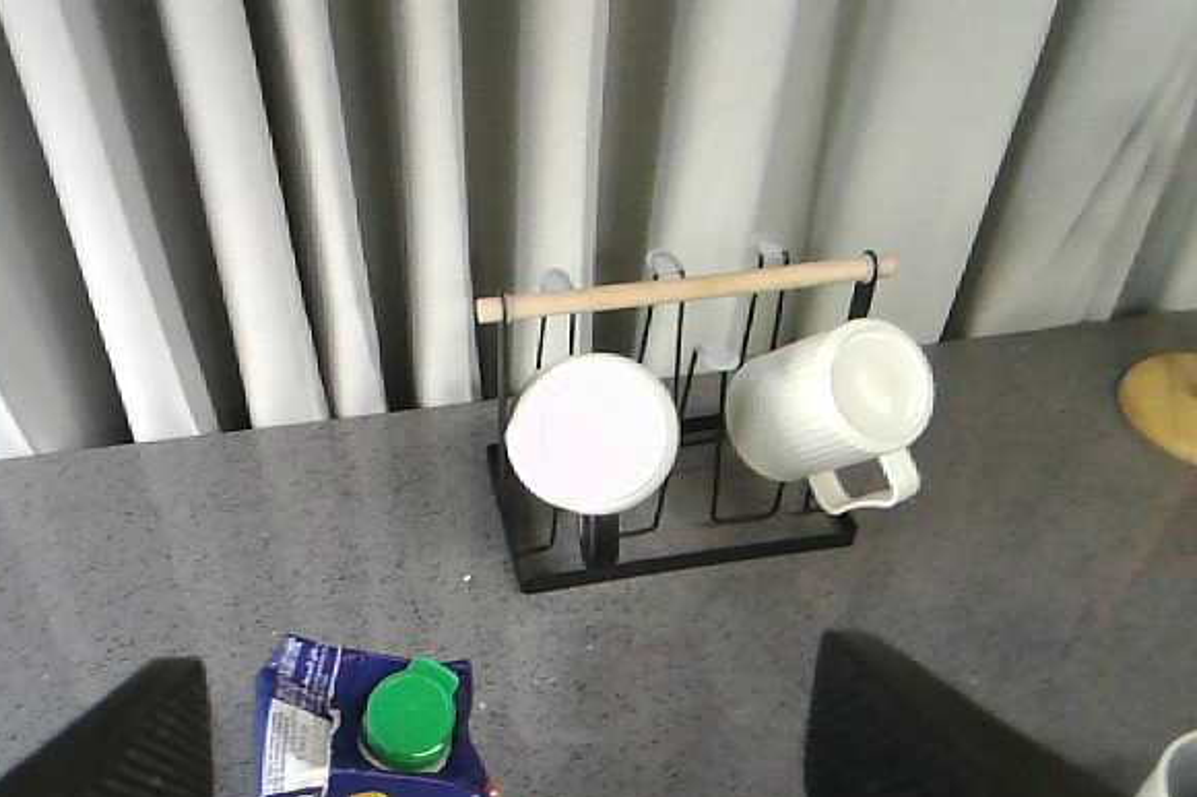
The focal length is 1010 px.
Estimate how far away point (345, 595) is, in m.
0.648
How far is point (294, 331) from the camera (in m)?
0.723
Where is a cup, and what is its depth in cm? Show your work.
Location: (832, 401)
Edges: (747, 462), (931, 389)
Span in pixels = √((931 - 747)² + (462 - 389)²) = 198 px
Actual span ≈ 11.9 cm
Depth = focal length · actual span / span in pixels = 1010 · 11.9 / 198 = 60.7 cm
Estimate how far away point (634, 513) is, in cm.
69.8
